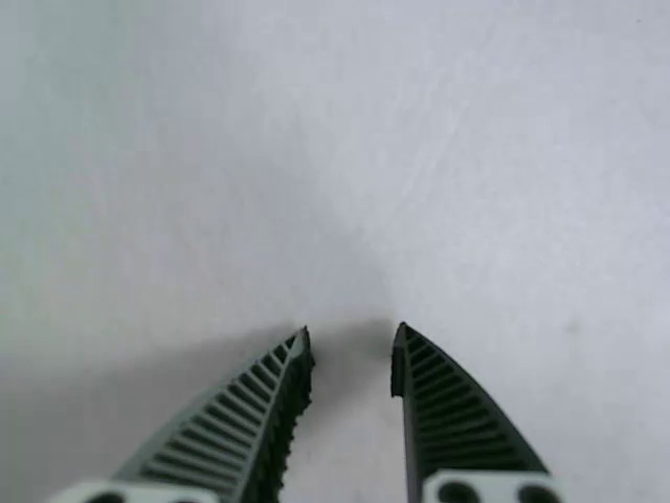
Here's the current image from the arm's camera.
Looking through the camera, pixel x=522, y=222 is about 13.9 cm away.
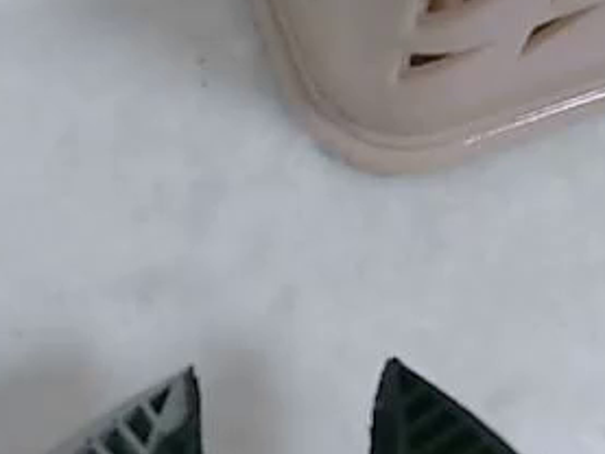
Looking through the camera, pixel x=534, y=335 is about 15.2 cm away.
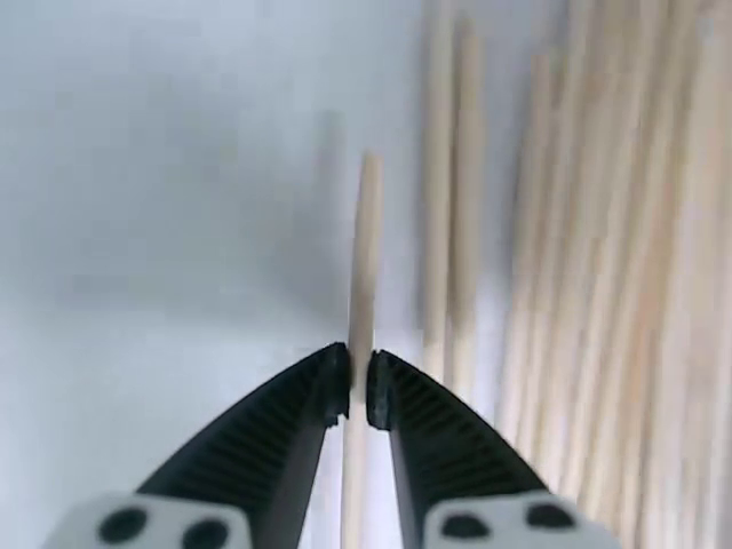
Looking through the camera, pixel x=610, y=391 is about 15.9 cm away.
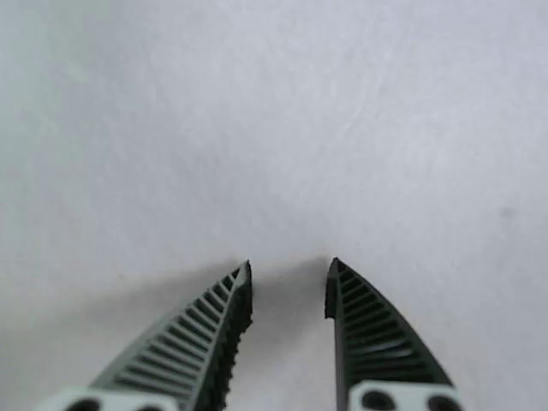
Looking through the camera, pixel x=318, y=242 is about 13.4 cm away.
